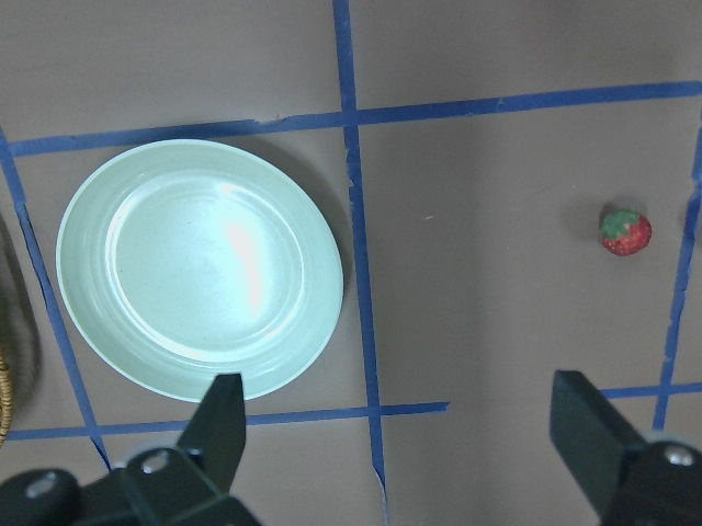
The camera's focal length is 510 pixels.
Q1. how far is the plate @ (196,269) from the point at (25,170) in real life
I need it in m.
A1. about 0.133 m

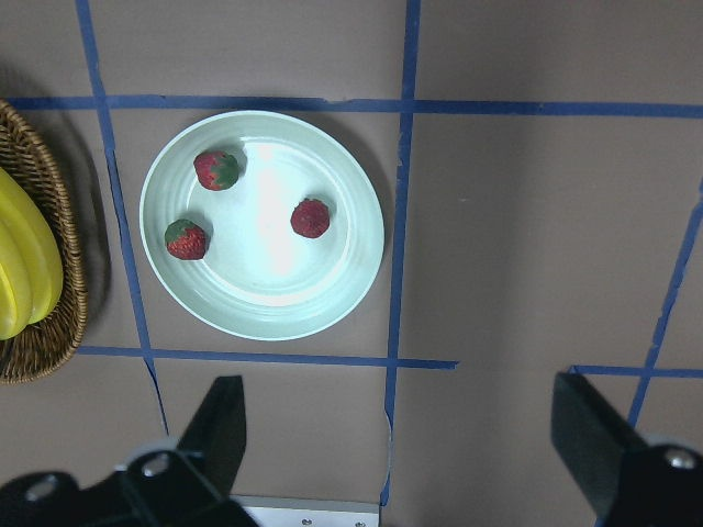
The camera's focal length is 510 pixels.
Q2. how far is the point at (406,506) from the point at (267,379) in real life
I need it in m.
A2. about 0.222 m

